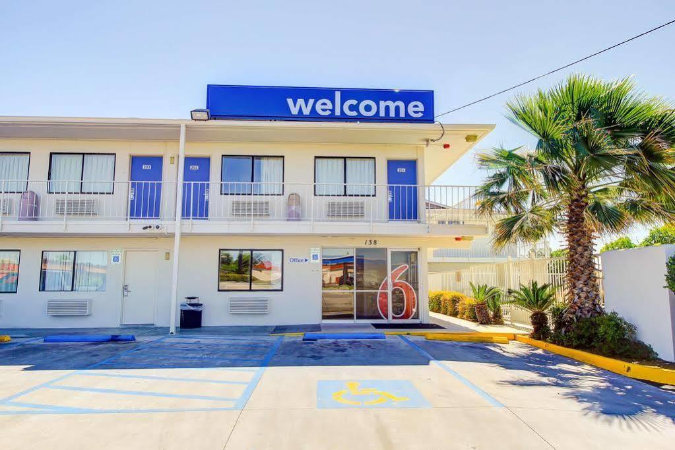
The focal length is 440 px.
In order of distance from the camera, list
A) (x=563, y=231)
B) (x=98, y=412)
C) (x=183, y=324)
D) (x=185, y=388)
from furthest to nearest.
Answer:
(x=183, y=324) > (x=563, y=231) > (x=185, y=388) > (x=98, y=412)

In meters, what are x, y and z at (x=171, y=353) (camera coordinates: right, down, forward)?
(-3.41, 2.65, 9.09)

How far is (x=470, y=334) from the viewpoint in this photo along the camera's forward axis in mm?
11414

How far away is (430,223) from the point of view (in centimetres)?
1309

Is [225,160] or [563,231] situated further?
[225,160]

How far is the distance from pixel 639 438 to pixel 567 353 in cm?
493

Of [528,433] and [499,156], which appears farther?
[499,156]

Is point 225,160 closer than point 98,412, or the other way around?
point 98,412

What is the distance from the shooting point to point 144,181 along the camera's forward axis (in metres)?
13.6

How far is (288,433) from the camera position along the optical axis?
476cm

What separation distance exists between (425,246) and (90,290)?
10.3 metres

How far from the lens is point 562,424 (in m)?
5.05

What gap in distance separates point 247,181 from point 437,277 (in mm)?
12542

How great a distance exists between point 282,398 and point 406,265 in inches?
330

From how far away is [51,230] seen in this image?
12266 mm

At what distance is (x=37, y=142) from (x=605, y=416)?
52.2 ft

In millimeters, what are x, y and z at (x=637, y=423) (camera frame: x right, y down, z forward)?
(3533, 2339, 5199)

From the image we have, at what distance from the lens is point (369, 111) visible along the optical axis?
542 inches

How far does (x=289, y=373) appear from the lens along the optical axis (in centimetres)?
736

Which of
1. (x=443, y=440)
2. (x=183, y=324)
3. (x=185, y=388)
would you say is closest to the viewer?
(x=443, y=440)

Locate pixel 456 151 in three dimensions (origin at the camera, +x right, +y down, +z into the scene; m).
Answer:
(3.98, -2.45, 14.70)

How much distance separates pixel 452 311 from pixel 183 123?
11890 mm

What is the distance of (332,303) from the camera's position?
1358cm
